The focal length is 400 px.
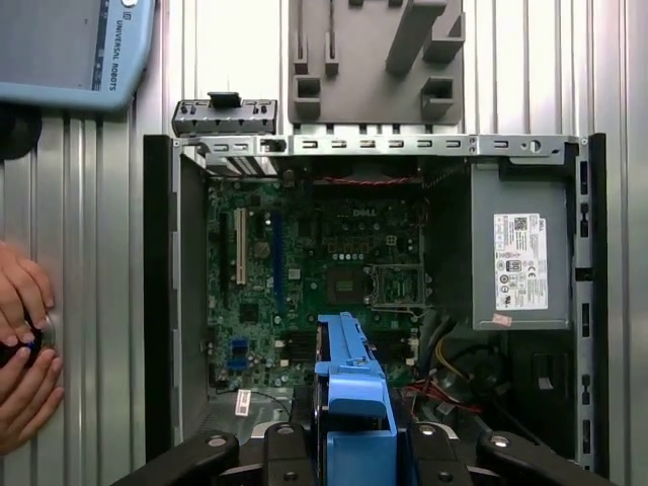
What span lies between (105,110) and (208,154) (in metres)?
0.213

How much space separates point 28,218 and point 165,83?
23.2 cm

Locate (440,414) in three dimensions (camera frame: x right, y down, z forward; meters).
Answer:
(0.124, 0.177, 0.424)

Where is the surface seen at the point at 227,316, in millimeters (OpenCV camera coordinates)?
(-111, 78, 461)

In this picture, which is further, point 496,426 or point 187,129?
point 496,426

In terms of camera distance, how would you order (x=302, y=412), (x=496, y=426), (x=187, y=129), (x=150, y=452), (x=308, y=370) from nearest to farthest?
(x=302, y=412)
(x=150, y=452)
(x=187, y=129)
(x=496, y=426)
(x=308, y=370)

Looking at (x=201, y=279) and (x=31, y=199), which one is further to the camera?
(x=31, y=199)

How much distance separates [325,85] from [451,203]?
0.707 feet

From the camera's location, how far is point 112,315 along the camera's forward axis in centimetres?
48.0

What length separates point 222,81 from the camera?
482mm

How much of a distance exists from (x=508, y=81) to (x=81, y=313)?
590 millimetres

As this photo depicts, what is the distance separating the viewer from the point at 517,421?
402 mm

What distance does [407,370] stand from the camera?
462 mm

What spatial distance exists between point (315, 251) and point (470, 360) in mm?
224

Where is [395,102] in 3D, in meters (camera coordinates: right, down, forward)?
(0.085, -0.173, 0.476)

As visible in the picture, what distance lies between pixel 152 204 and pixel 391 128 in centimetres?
29.7

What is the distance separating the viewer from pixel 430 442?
10.7 centimetres

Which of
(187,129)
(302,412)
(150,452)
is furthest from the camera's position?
(187,129)

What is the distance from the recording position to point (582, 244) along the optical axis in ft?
1.025

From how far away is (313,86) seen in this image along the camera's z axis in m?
0.446

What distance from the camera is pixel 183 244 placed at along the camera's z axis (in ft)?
1.067

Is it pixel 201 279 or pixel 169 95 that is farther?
pixel 169 95

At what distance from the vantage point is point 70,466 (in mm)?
477
